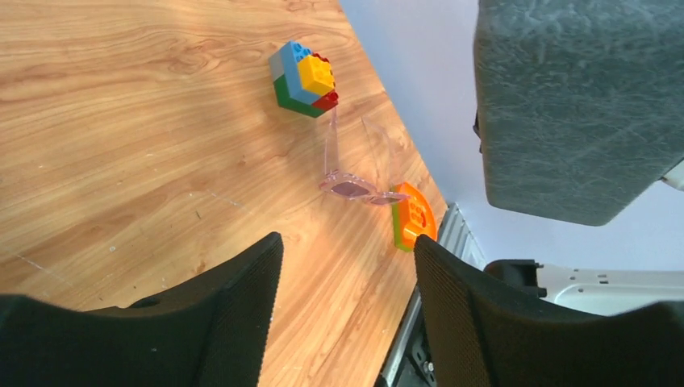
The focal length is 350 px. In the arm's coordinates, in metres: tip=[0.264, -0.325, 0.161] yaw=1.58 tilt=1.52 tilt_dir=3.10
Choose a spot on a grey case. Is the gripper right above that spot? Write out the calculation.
Grey case: pixel (580, 60)
Where the gripper would land: (346, 240)
Offset right in the image ≈ -0.022 m (measured parallel to the ground, though from here the point appears right of the landing spot)
Offset up in the image ≈ 0.007 m
Image right, in the arm's axes = (cos(yaw), sin(yaw)) = (cos(1.58), sin(1.58)) = (-0.009, 1.000)
Image up, in the arm's axes = (-sin(yaw), cos(yaw)) = (-1.000, -0.009)
Move = offset right · image right + offset up · image up = -0.022 · (-0.009, 1.000) + 0.007 · (-1.000, -0.009) = (-0.007, -0.022) m
Goal = tip + move = (0.264, -0.325) + (-0.007, -0.022) = (0.257, -0.347) m
Length of the move = √((-0.007)² + (-0.022)²) = 0.023 m
Lined up (within 0.02 m)? 0.023 ≥ 0.02, so no
